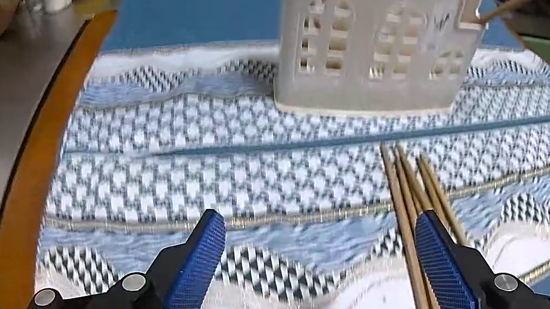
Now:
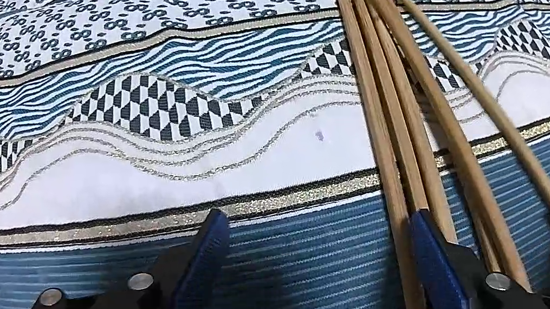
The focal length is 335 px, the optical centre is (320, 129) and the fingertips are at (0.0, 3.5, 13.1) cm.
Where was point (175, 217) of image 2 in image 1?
out of view
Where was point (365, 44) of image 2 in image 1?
[411, 231]
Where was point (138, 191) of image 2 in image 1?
out of view
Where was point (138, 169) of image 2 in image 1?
out of view
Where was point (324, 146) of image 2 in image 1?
[387, 306]
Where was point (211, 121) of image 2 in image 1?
[315, 290]
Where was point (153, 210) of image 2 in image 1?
out of view
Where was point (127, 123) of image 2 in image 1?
[251, 286]
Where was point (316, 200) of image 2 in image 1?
out of view
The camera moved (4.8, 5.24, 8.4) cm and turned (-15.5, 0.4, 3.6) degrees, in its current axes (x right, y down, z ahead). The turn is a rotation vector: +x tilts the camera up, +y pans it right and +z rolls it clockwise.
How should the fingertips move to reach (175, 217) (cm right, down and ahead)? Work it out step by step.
Match in image 1: out of view, so can't triangulate
Depth by eye ≈ 12.2 cm
Right of the camera ≈ -5.8 cm
Down from the camera ≈ 3.5 cm
Offset = (right, down, depth) − fingertips = (-5.8, 3.5, 12.2) − (0.0, 3.5, 13.1) = (-5.8, 0.0, -0.9) cm
Is that point where the fingertips would close? no
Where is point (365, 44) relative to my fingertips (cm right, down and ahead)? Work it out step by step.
Match in image 1: (411, 231)
Lens distortion: too large to triangulate
Depth by eye ≈ 17.4 cm
Right of the camera ≈ 2.4 cm
Down from the camera ≈ -4.6 cm
Offset = (right, down, depth) − fingertips = (2.4, -4.6, 17.4) − (0.0, 3.5, 13.1) = (2.4, -8.1, 4.3) cm
Is that point where the fingertips would close? no
